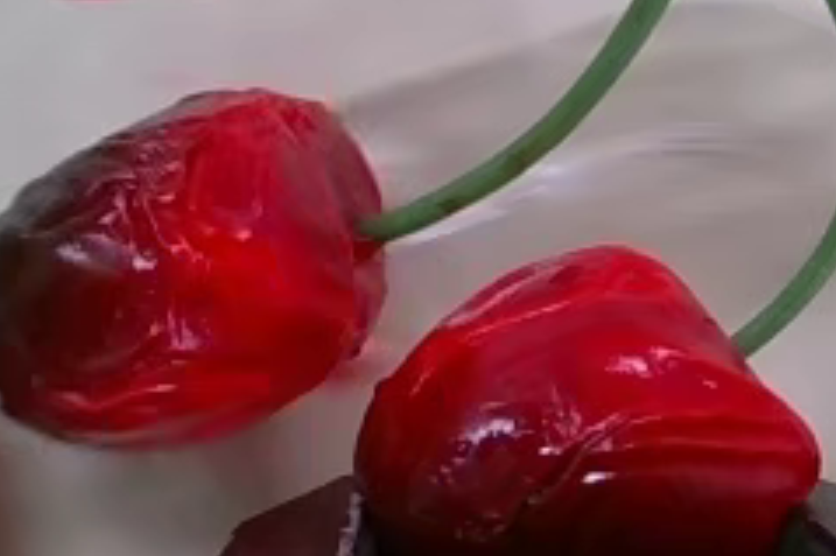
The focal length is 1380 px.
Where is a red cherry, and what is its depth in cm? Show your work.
Pixel: (183, 278)
Edge pixels: (112, 139), (253, 420)
Span in pixels = √((253 − 112)² + (420 − 139)²) = 314 px
True span ≈ 2.2 cm
Depth = focal length × true span / span in pixels = 1380 × 2.2 / 314 = 9.7 cm
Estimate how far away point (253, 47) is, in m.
0.116
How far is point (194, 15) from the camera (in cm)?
11.8
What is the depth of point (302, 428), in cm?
10.9
